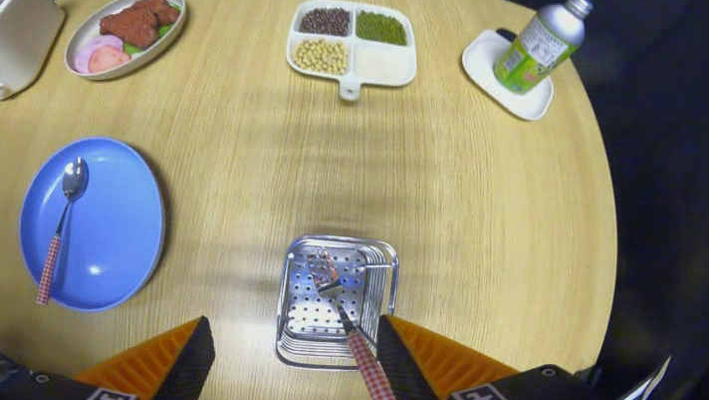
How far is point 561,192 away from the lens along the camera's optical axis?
353 millimetres

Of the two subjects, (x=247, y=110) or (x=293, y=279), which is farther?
(x=247, y=110)

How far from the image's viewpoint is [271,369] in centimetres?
25.8

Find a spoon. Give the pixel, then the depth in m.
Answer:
(61, 230), 0.242 m

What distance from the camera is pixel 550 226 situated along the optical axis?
337 millimetres

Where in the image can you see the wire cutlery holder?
(349,300)

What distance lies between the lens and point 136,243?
0.266m

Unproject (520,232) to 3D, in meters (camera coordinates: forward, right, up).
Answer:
(0.329, 0.186, -0.041)

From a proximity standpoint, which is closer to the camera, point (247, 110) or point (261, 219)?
point (261, 219)

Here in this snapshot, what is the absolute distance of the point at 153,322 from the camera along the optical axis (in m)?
0.252

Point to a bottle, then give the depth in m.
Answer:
(543,47), 0.264 m

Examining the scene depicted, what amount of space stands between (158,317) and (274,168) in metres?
0.208

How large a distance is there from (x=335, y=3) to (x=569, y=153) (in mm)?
387

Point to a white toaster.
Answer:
(6, 49)

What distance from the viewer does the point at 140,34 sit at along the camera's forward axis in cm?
31.3

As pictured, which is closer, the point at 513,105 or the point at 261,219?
the point at 261,219

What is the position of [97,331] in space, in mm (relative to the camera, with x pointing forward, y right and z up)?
(236, -260, -165)

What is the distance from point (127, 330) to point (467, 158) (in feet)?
1.357

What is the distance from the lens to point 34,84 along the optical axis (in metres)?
0.296

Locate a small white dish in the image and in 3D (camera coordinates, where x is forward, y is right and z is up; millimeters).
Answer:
[526, 104], at (366, 229, 137)

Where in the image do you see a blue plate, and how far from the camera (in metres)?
(109, 221), 0.268 metres

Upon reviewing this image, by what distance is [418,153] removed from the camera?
1.106 feet

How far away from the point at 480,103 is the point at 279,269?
1.039 ft
